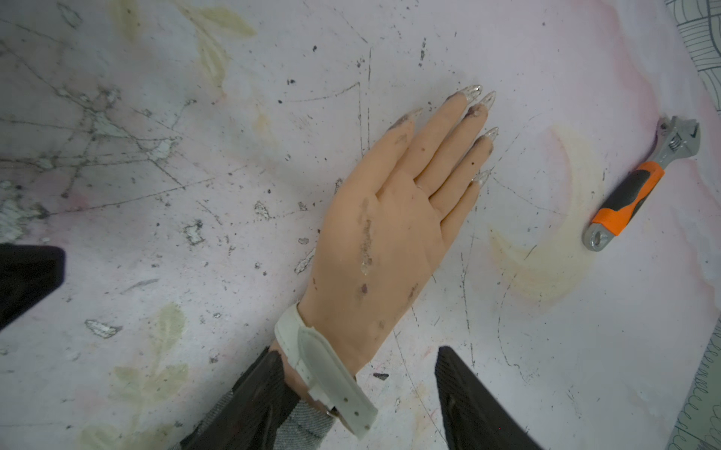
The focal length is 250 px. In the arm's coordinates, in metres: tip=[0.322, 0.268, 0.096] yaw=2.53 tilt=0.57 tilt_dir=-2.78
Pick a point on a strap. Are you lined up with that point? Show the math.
Strap: at (314, 360)
Spot straight below the gripper: (333, 324)
Error right in the picture ≈ -0.012 m
Error up in the picture ≈ -0.009 m
Picture right, in the arm's axes = (cos(yaw), sin(yaw)) = (cos(2.53), sin(2.53)) = (-0.819, 0.574)
Picture up, in the arm's axes = (-sin(yaw), cos(yaw)) = (-0.574, -0.819)
Move = error right × picture right + error up × picture up = -0.012 × (-0.819, 0.574) + (-0.009) × (-0.574, -0.819) = (0.015, 0.000) m
Target = tip + move = (0.322, 0.268) + (0.015, 0.000) = (0.337, 0.268) m
Distance to move = √(0.015² + 0.000²) = 0.015 m
Lined up (within 0.02 m)? 0.015 < 0.02, so yes
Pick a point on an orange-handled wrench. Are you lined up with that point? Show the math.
Orange-handled wrench: at (614, 213)
Spot straight below the gripper: (333, 324)
Error right in the picture ≈ 0.280 m
Error up in the picture ≈ 0.058 m
Picture right, in the arm's axes = (cos(yaw), sin(yaw)) = (cos(2.53), sin(2.53)) = (-0.819, 0.574)
Picture up, in the arm's axes = (-sin(yaw), cos(yaw)) = (-0.574, -0.819)
Move = error right × picture right + error up × picture up = 0.280 × (-0.819, 0.574) + 0.058 × (-0.574, -0.819) = (-0.263, 0.113) m
Target = tip + move = (0.322, 0.268) + (-0.263, 0.113) = (0.059, 0.381) m
Distance to move = √((-0.263)² + 0.113²) = 0.286 m
Lined up (within 0.02 m)? 0.286 ≥ 0.02, so no
